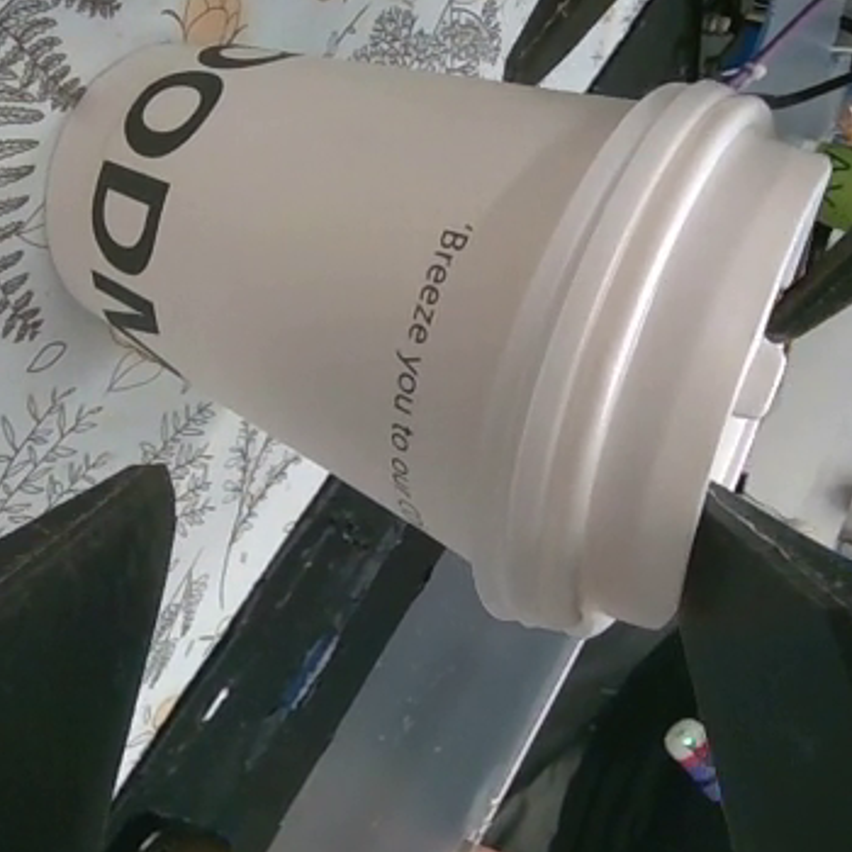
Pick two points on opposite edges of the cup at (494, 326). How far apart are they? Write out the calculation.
True size ~ 13.3 cm
Opposite edges: (48, 228), (776, 388)
Apparent size = sqrt((776 - 48)**2 + (388 - 228)**2) = 745 px
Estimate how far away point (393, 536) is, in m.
0.381
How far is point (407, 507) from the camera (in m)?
0.144
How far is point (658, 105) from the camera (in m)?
0.128
